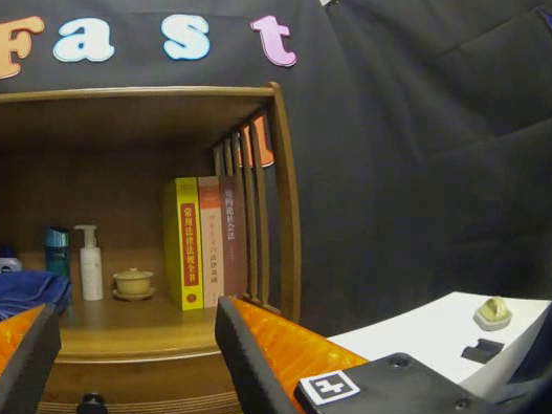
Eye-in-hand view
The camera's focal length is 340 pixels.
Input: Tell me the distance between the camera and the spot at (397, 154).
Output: About 1.70 metres.
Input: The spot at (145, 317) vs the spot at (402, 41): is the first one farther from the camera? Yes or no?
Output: No.
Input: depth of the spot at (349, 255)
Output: About 1.66 metres.
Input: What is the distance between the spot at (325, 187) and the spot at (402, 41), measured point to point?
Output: About 1.01 metres.
